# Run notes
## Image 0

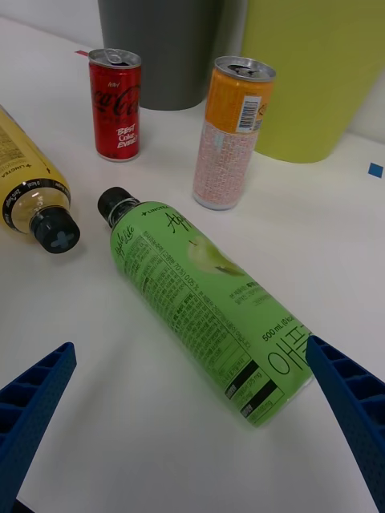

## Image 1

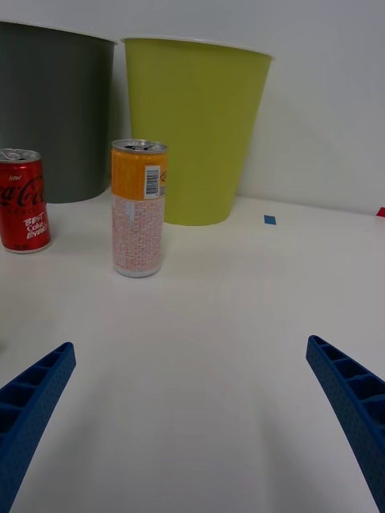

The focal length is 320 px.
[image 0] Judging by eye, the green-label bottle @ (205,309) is 7.2 inches from the camera.
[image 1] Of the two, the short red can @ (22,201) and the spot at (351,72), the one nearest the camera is the short red can @ (22,201).
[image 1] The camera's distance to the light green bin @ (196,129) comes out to 15.5 inches.
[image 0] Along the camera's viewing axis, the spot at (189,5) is 15.2 inches out.
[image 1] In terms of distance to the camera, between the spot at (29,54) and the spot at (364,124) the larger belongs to the spot at (364,124).
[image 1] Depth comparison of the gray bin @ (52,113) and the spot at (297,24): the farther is the spot at (297,24).
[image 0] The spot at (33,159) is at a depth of 9.9 inches.
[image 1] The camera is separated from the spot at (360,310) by 12.9 inches.
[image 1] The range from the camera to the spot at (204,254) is 15.7 inches.
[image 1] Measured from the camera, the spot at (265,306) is 12.5 inches away.
